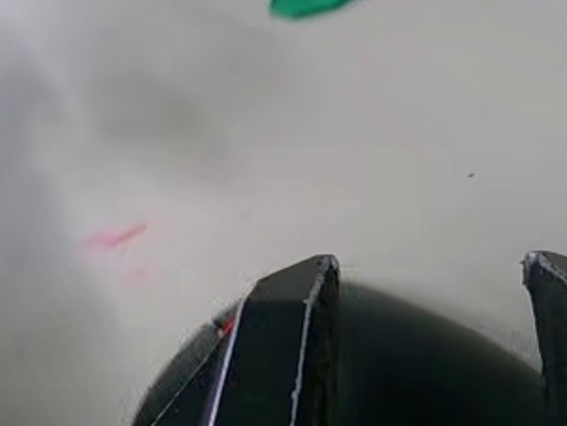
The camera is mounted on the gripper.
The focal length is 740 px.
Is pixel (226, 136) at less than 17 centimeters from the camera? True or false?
false
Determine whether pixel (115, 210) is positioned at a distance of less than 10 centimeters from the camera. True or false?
false
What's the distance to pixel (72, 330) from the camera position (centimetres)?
22.9
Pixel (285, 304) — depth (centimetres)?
7.7
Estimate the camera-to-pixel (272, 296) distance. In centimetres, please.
7.9
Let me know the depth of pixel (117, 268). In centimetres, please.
24.7
